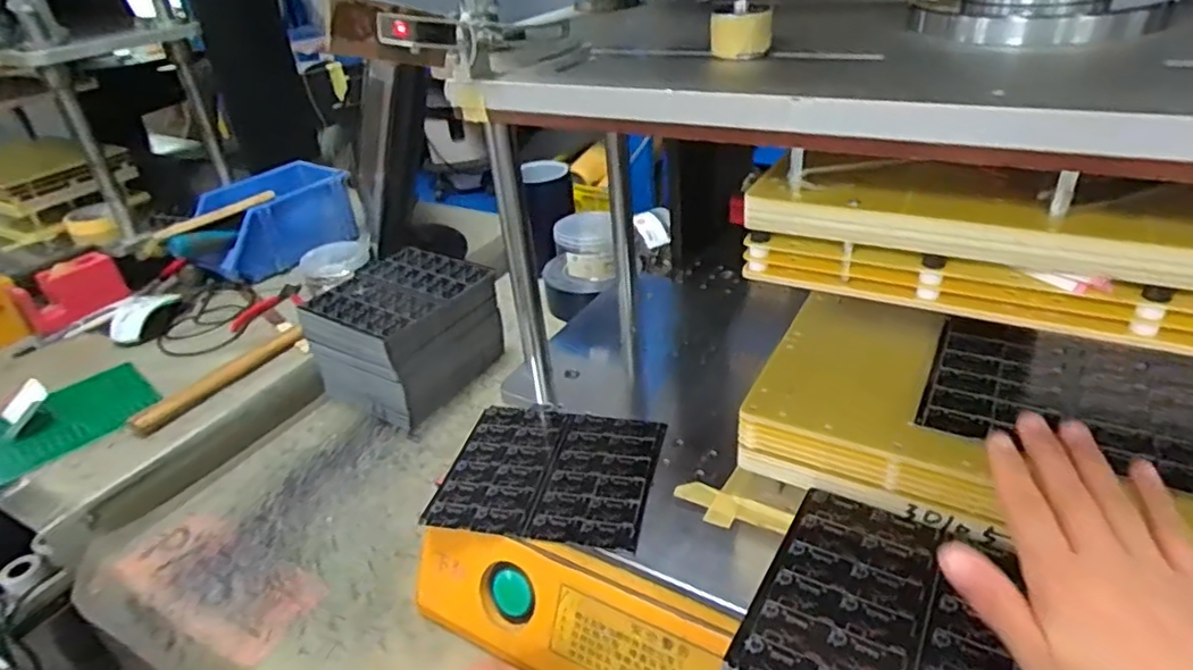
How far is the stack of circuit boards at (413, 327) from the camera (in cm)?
80.0
